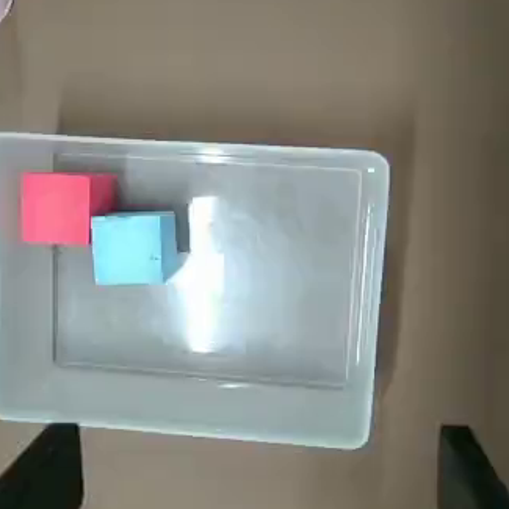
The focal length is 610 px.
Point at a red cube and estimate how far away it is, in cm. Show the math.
Location: (60, 209)
Endpoints: (21, 209), (115, 209)
Apparent size = 115 - 21 = 94 px
Actual size ≈ 8.1 cm
Distance from the camera = focal length * actual size / apparent size = 610 * 8.1 / 94 = 52.6 cm
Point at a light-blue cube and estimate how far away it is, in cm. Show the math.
Location: (135, 248)
Endpoints: (93, 248), (176, 248)
Apparent size = 176 - 93 = 83 px
Actual size ≈ 7.1 cm
Distance from the camera = focal length * actual size / apparent size = 610 * 7.1 / 83 = 52.2 cm
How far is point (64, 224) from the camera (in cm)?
52.4
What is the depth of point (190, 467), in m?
0.61
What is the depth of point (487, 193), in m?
0.56
